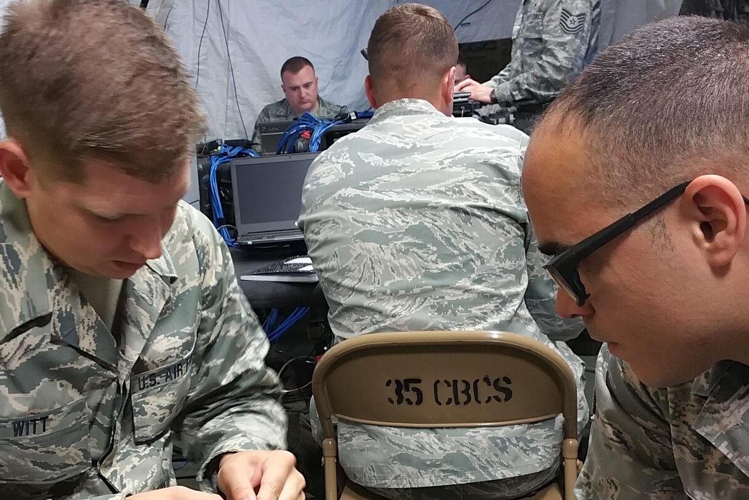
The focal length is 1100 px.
**Question:** between the black eyeglasses at (x=603, y=236) and the digital camouflage uniform at (x=434, y=272) which is further from camera
Use a full sentence.
**Answer:** Looking at the black eyeglasses at (x=603, y=236) and the digital camouflage uniform at (x=434, y=272), the one further back is the digital camouflage uniform.

**Question:** I'd like to know the distance between the black eyeglasses at (x=603, y=236) and the camouflage uniform jacket at (x=10, y=425). Use a full sentence.
**Answer:** The direct distance between the black eyeglasses at (x=603, y=236) and the camouflage uniform jacket at (x=10, y=425) works out to 58.2cm.

**Question:** How far off is the camouflage uniform jacket at (x=10, y=425) from whoever took this picture? Use a full sentence.
**Answer:** In camera coordinates, the camouflage uniform jacket at (x=10, y=425) has a depth of 106.0cm.

